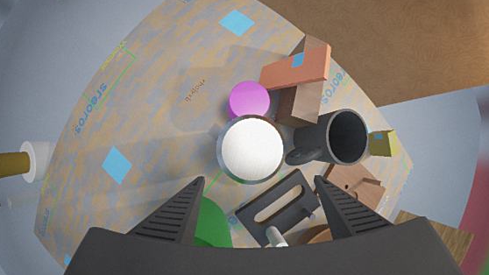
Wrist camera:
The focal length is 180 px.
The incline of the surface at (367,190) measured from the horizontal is 0 degrees.
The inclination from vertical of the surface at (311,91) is 90 degrees.
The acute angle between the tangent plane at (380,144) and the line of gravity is 0 degrees.
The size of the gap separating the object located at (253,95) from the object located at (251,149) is 0.5 centimeters.
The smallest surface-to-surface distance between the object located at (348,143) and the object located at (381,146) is 8.9 centimeters.
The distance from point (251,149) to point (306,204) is 18.4 centimeters.
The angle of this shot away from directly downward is 7 degrees.
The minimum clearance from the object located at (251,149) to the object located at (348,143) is 3.2 centimeters.
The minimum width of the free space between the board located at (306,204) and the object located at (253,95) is 9.5 centimeters.
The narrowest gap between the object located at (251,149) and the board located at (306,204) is 5.2 centimeters.
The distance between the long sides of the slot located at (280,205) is 2.2 centimeters.
